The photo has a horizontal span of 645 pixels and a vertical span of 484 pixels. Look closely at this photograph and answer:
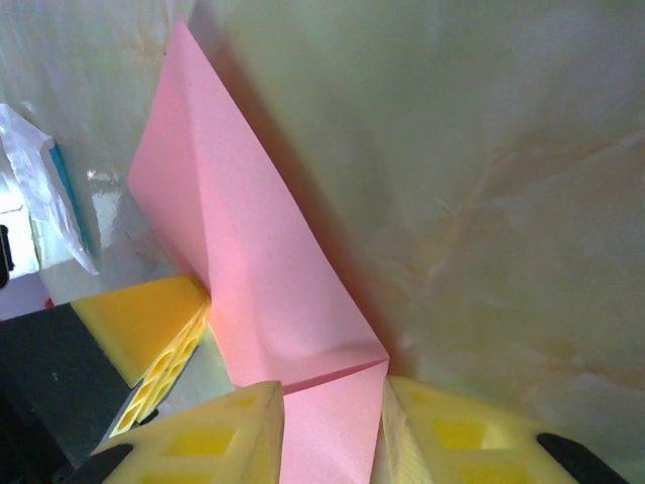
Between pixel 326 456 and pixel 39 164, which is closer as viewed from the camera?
pixel 326 456

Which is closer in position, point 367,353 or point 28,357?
point 367,353

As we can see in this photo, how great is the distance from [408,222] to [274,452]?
5.6 cm

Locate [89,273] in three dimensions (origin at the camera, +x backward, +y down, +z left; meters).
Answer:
(-0.310, 0.025, 0.188)

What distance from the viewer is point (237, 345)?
15.1 cm

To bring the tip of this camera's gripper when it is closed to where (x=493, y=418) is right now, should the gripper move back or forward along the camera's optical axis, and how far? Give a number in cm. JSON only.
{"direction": "back", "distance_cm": 2.4}

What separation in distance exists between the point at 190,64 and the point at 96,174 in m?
0.13

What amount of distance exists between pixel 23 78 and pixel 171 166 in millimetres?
182

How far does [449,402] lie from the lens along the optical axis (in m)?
0.07

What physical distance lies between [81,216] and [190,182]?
0.18m

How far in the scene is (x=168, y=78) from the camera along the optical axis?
117 mm

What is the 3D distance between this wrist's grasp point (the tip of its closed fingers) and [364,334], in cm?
1.6

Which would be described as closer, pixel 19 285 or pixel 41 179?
pixel 41 179

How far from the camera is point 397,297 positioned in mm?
87

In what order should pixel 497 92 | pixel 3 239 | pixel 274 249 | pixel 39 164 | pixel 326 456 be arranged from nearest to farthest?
1. pixel 497 92
2. pixel 274 249
3. pixel 326 456
4. pixel 3 239
5. pixel 39 164

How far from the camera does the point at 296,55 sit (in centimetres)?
8.2

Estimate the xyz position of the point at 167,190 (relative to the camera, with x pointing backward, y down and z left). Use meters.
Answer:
(-0.144, -0.019, 0.058)

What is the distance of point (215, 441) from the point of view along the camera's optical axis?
0.07 m

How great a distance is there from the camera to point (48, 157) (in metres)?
0.24

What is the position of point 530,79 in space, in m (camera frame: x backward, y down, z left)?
(-0.054, -0.023, -0.029)

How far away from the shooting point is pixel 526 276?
65 millimetres

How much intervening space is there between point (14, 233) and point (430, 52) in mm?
509

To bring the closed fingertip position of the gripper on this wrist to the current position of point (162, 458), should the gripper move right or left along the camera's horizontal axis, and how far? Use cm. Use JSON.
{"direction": "left", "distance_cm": 2.7}

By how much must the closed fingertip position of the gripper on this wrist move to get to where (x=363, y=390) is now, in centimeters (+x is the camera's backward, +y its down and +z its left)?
(-1.2, 0.3, -0.8)

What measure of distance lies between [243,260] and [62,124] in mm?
168

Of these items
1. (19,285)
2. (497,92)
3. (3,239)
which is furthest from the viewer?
(19,285)

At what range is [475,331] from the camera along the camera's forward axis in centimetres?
7.5
